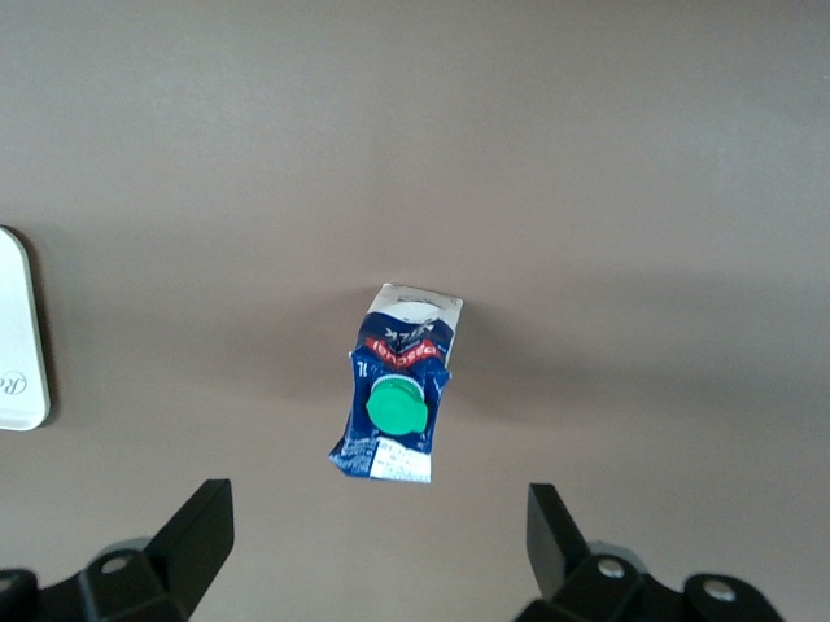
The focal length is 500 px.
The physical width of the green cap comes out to 3.3 centimeters.
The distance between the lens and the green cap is 28.2 centimeters.
